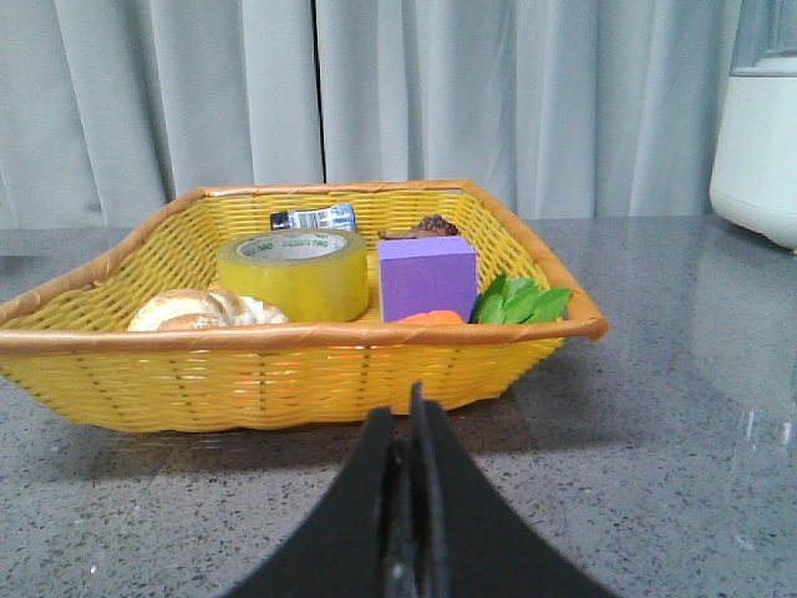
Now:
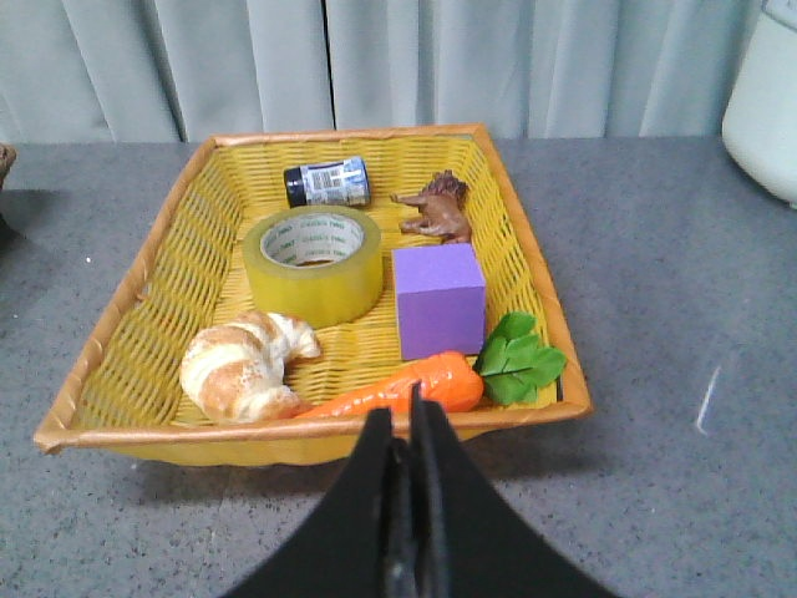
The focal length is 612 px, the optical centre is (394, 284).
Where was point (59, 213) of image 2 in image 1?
[34, 269]
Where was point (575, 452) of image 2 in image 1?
[595, 429]
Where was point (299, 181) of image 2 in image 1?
[285, 223]
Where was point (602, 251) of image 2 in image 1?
[603, 284]
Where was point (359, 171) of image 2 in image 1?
[347, 214]
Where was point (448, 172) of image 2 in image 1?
[438, 216]
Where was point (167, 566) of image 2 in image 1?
[70, 538]
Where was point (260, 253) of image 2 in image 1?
[236, 253]
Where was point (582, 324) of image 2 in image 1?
hidden
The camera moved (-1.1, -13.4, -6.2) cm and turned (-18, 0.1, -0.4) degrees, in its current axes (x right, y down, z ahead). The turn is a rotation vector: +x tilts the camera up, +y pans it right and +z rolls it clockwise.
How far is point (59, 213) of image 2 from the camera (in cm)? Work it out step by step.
Same point in image 1: (34, 269)
Lens distortion: small
With the camera's turn undone = (34, 269) rotated by (18, -0.1, 0.4) degrees = (11, 66)
Parallax in y = 66 - 213 = -147 px
Pixels from centre = 66 - 284 = -218 px
Depth = (focal length · move down - pixels from centre · move ahead) / parallax = (612 · (-13.4) - (-218) · (-6.2)) / (-147) = (-8200.8 - 1351.6) / (-147) = -9552.4 / (-147) = 65.0 cm
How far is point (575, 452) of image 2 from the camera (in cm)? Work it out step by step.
Same point in image 1: (595, 429)
Lens distortion: small
With the camera's turn undone = (595, 429) rotated by (18, -0.1, 0.4) degrees = (589, 235)
Parallax in y = 235 - 452 = -217 px
Pixels from centre = 235 - 284 = -49 px
Depth = (focal length · move down - pixels from centre · move ahead) / parallax = (612 · (-13.4) - (-49) · (-6.2)) / (-217) = (-8200.8 - 303.8) / (-217) = -8504.6 / (-217) = 39.2 cm
